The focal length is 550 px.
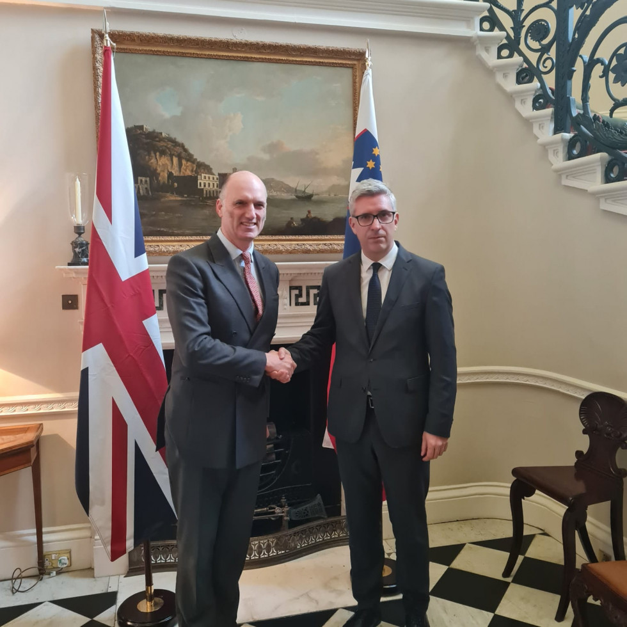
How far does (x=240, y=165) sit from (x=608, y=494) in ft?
7.58

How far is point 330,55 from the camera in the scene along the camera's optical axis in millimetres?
2887

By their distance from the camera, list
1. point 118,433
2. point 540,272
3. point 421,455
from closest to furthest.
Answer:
point 421,455, point 118,433, point 540,272

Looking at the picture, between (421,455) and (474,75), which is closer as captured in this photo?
(421,455)

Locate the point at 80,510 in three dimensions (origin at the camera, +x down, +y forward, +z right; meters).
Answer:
(1.00, 2.78, -1.19)

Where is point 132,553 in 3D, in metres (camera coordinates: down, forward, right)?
(1.23, 2.79, -0.92)

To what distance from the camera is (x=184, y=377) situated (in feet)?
6.16

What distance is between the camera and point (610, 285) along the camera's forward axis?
2592mm

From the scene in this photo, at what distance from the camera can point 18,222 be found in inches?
103

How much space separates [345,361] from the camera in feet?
6.75

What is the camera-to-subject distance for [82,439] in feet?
7.66

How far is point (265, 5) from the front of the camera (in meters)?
2.78

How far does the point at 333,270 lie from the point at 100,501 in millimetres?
1430

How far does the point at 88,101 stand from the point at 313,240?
1.29 metres

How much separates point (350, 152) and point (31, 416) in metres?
2.14

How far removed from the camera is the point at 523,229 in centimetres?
305

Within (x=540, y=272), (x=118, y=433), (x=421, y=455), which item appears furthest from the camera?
(x=540, y=272)

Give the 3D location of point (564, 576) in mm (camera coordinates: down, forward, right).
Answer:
(1090, 2266, 1042)

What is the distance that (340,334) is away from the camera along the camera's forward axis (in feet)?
6.86

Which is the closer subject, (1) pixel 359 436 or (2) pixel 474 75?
(1) pixel 359 436

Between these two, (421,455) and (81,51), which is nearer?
(421,455)

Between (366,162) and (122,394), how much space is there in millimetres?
1574

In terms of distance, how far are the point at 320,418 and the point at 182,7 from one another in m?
2.15
